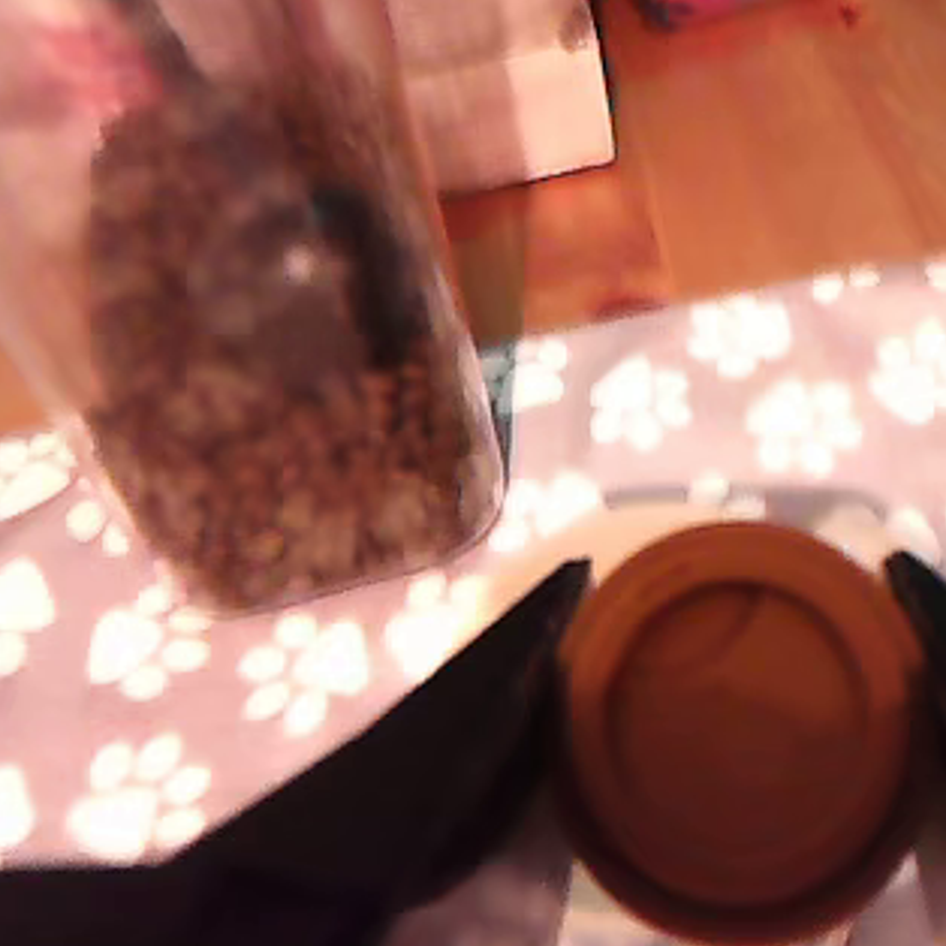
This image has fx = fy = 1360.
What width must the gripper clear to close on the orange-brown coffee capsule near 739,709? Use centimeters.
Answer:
Somewhere near 2.7 cm.
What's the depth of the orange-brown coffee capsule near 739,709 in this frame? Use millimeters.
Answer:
I'd estimate 104 mm.
